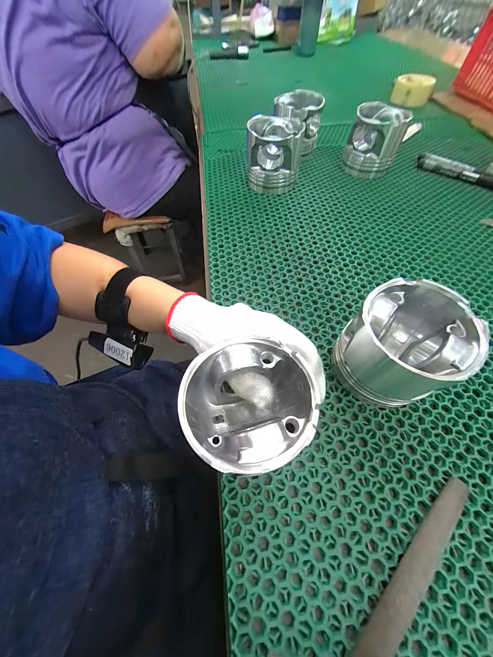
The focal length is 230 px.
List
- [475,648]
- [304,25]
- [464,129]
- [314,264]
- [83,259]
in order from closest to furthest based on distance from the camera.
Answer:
[475,648] < [83,259] < [314,264] < [464,129] < [304,25]

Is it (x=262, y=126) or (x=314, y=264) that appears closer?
(x=314, y=264)

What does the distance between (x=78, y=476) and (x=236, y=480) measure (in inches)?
5.38

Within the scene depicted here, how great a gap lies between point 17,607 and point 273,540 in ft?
0.521

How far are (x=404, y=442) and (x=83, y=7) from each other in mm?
928

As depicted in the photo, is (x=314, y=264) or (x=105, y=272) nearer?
(x=105, y=272)

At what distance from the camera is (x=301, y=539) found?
0.607ft

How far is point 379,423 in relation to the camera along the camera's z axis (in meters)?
0.230

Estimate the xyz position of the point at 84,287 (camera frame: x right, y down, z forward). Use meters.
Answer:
(-0.168, -0.042, 0.241)

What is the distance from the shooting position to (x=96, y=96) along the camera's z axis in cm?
60.0

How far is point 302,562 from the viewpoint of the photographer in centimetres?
18.0

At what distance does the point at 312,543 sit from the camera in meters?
0.184

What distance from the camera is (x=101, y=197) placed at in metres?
0.793

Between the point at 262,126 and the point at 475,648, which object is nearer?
the point at 475,648

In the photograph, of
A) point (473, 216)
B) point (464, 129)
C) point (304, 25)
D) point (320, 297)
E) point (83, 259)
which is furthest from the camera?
point (304, 25)

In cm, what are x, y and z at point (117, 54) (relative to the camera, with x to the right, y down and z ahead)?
(-30.4, -64.5, 54.9)

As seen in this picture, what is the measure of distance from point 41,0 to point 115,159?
281mm

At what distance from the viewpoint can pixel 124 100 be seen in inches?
24.86

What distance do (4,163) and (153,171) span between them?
63.4cm

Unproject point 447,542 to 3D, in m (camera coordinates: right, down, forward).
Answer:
(0.154, 0.164, 0.179)

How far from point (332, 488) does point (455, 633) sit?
106 mm

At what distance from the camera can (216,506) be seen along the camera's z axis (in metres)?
0.383

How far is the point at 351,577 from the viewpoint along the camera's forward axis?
0.574ft
